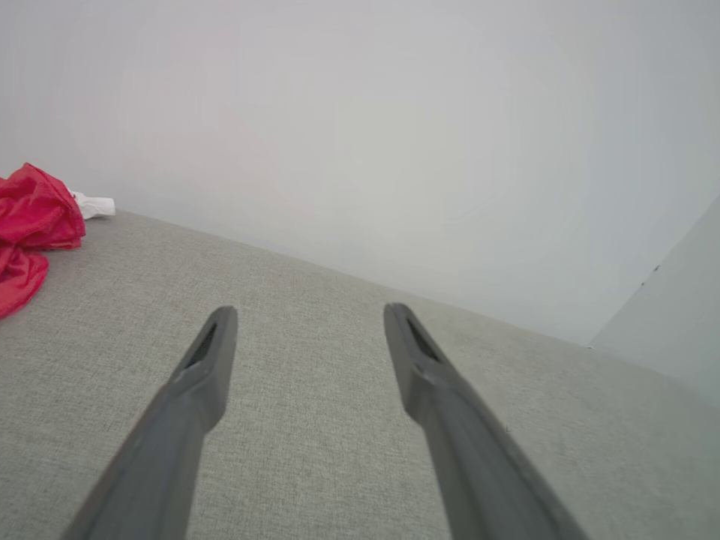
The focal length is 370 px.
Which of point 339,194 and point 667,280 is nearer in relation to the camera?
point 339,194

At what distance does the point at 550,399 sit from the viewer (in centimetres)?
37.9

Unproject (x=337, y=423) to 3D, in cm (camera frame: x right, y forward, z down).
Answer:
(-1.6, 25.9, 10.7)

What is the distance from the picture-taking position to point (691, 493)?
34.0 centimetres

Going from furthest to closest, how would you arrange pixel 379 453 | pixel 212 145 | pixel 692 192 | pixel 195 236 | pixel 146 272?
pixel 692 192 → pixel 212 145 → pixel 195 236 → pixel 146 272 → pixel 379 453

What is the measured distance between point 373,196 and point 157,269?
14.14 inches

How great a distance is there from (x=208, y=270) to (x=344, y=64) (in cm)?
33.4

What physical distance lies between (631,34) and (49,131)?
84.2 cm

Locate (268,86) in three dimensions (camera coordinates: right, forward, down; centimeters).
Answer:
(-12.7, 49.0, -25.3)

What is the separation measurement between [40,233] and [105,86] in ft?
1.018

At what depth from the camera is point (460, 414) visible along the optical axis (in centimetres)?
7.0

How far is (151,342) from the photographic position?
256 mm

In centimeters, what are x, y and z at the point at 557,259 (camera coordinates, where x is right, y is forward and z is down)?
(35.2, 70.8, -1.8)

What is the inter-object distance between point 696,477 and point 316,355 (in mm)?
371

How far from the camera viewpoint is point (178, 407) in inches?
2.67

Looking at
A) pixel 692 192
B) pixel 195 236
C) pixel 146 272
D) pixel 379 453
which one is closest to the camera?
pixel 379 453

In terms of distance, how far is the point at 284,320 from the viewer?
33.2cm

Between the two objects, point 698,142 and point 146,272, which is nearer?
point 146,272

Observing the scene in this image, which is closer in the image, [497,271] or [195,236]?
[195,236]

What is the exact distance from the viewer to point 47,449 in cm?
17.5

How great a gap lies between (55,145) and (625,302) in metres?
1.052

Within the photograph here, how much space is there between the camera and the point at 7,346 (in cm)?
21.1

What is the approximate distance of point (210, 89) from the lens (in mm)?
482
